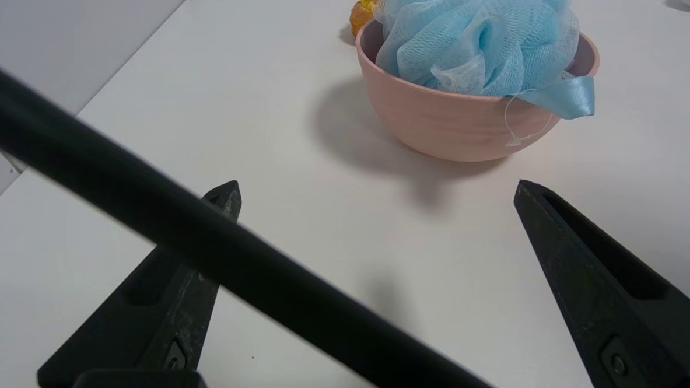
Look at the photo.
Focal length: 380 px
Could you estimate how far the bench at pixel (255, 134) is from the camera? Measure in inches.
12.1 inches

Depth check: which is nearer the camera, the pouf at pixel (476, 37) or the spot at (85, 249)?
The pouf at pixel (476, 37)

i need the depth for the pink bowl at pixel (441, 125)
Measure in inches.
8.2 inches

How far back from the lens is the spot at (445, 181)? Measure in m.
0.259 metres

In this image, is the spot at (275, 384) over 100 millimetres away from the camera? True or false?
True

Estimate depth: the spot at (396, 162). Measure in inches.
10.8 inches

